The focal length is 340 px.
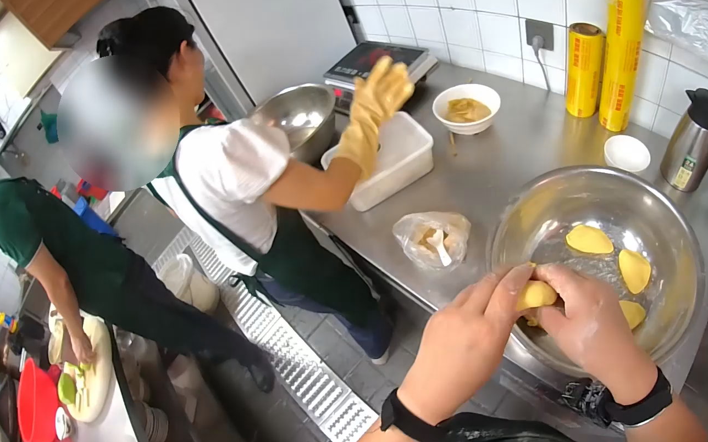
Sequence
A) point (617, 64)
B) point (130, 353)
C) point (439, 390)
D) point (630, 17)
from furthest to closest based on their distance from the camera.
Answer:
point (130, 353), point (617, 64), point (630, 17), point (439, 390)

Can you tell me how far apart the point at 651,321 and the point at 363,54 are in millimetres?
1181

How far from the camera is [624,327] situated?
0.20 metres

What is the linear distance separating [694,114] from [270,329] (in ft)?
6.29

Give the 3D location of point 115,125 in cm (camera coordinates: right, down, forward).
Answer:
(-46.6, -17.9, 51.4)

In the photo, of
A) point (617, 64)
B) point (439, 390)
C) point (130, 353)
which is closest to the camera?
point (439, 390)

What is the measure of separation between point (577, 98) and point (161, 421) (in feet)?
6.09

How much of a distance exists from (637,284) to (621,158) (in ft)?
0.99

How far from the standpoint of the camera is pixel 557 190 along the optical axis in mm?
560

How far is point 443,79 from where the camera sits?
1073 mm

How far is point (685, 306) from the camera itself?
1.134 feet

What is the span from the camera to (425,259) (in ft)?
2.17

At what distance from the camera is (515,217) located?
0.56 m

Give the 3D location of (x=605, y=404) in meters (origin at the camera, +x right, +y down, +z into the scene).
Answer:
(0.225, 0.173, 0.214)

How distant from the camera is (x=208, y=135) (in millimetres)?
512

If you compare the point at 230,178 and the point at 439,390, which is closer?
the point at 439,390

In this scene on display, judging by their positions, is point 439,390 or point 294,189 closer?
point 439,390

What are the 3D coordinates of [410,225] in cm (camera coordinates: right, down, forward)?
(11.2, 1.0, 67.2)

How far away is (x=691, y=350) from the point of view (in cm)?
35.0

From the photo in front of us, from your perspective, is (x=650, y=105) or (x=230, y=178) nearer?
(x=230, y=178)

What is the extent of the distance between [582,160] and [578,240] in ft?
1.30

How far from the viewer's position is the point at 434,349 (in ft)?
0.86

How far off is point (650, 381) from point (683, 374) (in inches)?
16.37
